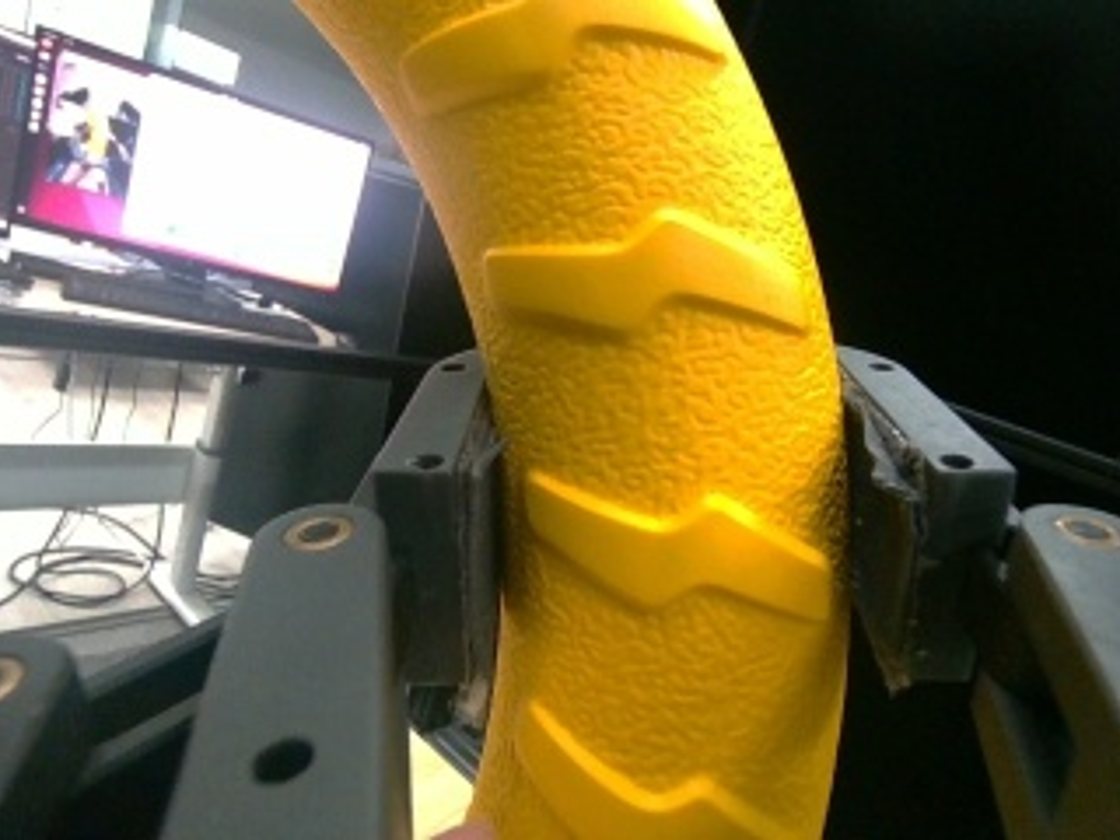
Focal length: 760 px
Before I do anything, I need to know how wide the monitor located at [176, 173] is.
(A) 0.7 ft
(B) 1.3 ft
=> (B)
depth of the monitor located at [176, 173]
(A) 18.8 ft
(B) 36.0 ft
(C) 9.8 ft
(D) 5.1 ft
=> (D)
